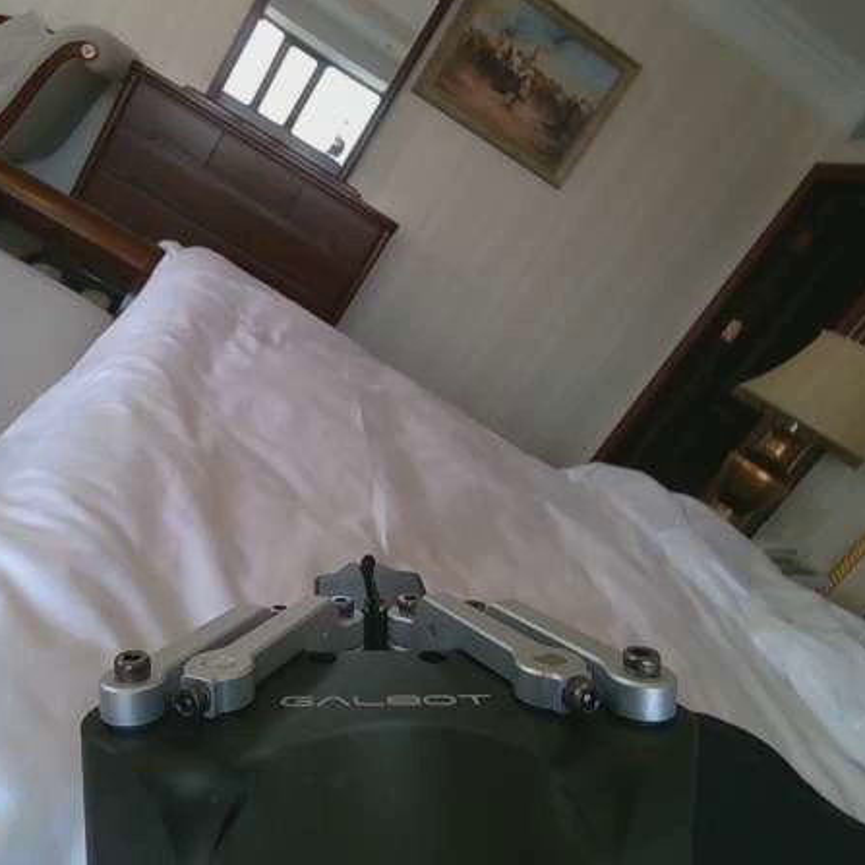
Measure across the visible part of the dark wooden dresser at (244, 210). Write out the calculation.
True size ≈ 113.9 cm
Endpoints: (104, 124), (360, 281)
Size in pixels = √((360 − 104)² + (281 − 124)²) = 300 px
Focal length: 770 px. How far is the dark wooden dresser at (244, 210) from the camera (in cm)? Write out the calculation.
Depth = focal length × true size ÷ size in pixels = 770 × 113.9 ÷ 300 = 292.3 cm
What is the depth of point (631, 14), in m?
3.257
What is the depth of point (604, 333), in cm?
371.6
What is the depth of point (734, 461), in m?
2.573
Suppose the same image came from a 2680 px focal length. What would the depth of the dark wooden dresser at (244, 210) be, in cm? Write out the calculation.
Depth = focal length × true size ÷ size in pixels = 2680 × 113.9 ÷ 300 = 1017.5 cm
